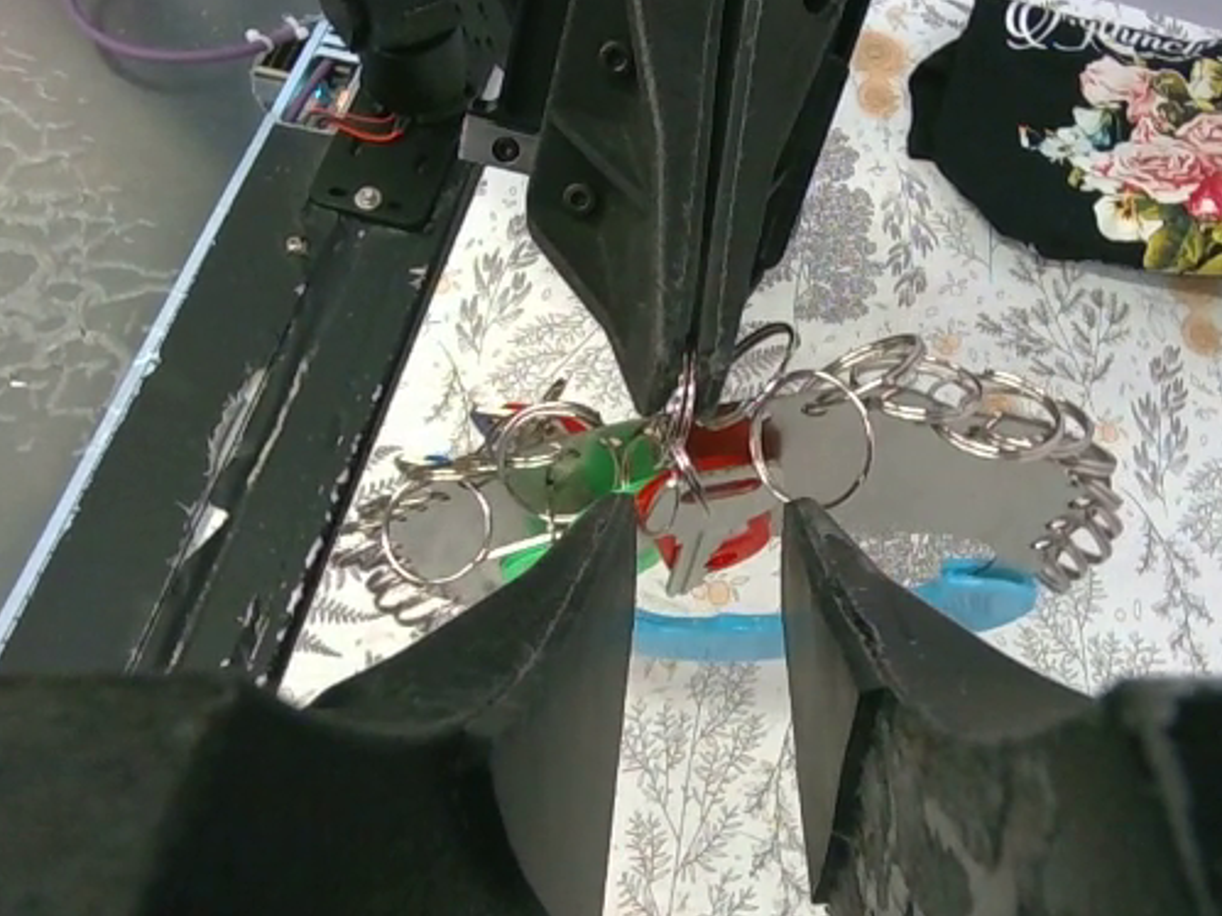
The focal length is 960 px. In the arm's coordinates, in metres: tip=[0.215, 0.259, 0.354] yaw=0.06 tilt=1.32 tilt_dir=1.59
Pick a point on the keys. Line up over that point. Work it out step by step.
Keys: at (716, 508)
Spot straight below the gripper: (692, 559)
Gap right in the picture ≈ 0.003 m
Gap up in the picture ≈ 0.007 m
Picture right, in the arm's axes = (cos(yaw), sin(yaw)) = (cos(0.06), sin(0.06)) = (0.998, 0.060)
Picture up, in the arm's axes = (-sin(yaw), cos(yaw)) = (-0.060, 0.998)
Move = gap right × picture right + gap up × picture up = 0.003 × (0.998, 0.060) + 0.007 × (-0.060, 0.998) = (0.003, 0.007) m
New position = tip + move = (0.215, 0.259) + (0.003, 0.007) = (0.218, 0.266) m
Distance to move = √(0.003² + 0.007²) = 0.008 m
Lined up already (within 0.02 m)? 0.008 < 0.02, so yes
